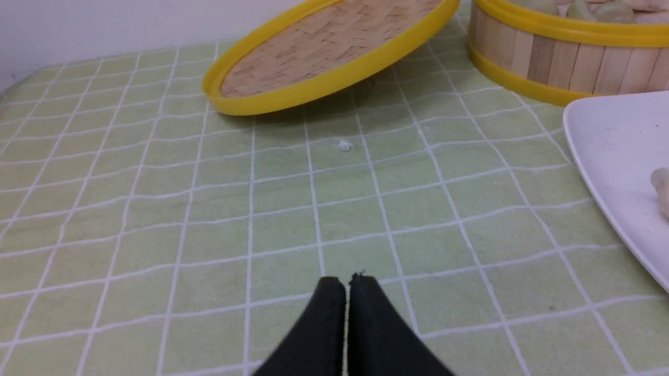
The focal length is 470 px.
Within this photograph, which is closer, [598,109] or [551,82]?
[598,109]

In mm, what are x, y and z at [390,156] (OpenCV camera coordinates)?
(43, -29, 376)

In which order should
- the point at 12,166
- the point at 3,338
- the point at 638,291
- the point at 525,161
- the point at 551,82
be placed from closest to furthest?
the point at 638,291, the point at 3,338, the point at 525,161, the point at 551,82, the point at 12,166

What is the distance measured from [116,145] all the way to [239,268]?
20.9cm

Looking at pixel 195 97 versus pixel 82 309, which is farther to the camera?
pixel 195 97

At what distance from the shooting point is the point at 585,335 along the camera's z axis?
0.248 metres

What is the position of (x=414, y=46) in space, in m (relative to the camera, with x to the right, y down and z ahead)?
(0.060, -0.113, 0.360)

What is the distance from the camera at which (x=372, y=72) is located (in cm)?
35.5

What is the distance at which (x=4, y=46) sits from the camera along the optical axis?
1.858 ft

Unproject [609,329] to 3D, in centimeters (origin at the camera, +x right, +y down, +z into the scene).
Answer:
(14.3, 7.1, 24.8)

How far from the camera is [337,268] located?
299mm

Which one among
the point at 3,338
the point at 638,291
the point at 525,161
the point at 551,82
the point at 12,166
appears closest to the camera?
the point at 638,291

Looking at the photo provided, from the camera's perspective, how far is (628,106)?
1.185 feet

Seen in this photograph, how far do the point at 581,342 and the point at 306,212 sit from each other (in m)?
0.187

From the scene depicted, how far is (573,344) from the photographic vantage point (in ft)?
0.803

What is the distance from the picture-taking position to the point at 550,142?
1.207 feet

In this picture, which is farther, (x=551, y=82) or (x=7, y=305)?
(x=551, y=82)

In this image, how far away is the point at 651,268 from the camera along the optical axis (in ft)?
0.818

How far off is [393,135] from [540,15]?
0.147 meters

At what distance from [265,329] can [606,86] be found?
31.9 cm

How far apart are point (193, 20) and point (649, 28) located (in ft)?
1.530

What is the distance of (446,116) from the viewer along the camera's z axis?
1.340 ft

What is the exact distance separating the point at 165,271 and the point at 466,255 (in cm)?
19.5
